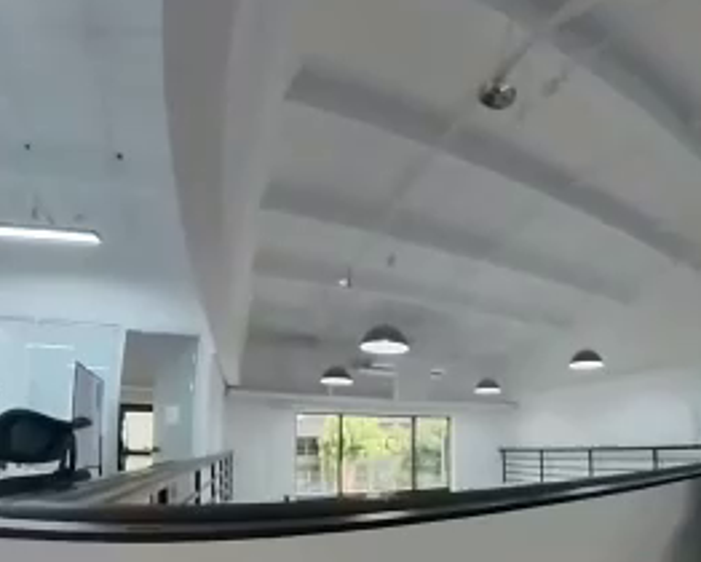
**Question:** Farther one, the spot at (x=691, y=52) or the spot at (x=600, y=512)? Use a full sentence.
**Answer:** Of the spot at (x=691, y=52) and the spot at (x=600, y=512), the one farther from the camera is the spot at (x=691, y=52).

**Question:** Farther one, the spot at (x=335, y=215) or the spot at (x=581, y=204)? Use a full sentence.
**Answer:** Of the spot at (x=335, y=215) and the spot at (x=581, y=204), the one farther from the camera is the spot at (x=335, y=215).

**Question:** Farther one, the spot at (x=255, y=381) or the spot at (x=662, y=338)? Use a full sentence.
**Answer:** Of the spot at (x=255, y=381) and the spot at (x=662, y=338), the one farther from the camera is the spot at (x=255, y=381).

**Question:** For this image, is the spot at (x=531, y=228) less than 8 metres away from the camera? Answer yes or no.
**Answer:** Yes

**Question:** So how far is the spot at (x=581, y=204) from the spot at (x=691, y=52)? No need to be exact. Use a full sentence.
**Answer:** Measured in 3D, the distance from the spot at (x=581, y=204) to the spot at (x=691, y=52) is 2.0 metres.

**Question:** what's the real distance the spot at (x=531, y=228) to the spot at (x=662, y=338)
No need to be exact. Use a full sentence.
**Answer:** The distance separating the spot at (x=531, y=228) and the spot at (x=662, y=338) is roughly 2.7 metres.

